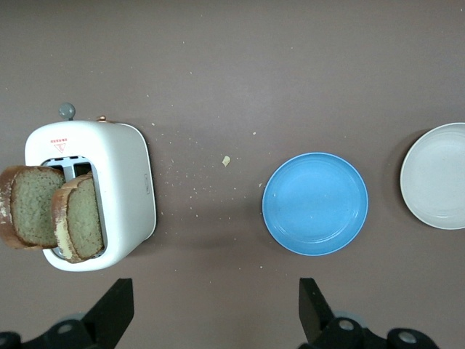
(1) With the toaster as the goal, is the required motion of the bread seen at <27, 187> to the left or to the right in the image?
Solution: right
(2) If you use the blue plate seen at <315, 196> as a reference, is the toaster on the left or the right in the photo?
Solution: left
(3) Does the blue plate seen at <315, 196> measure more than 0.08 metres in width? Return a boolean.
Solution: true
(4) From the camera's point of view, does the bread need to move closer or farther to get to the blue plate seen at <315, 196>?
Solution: farther
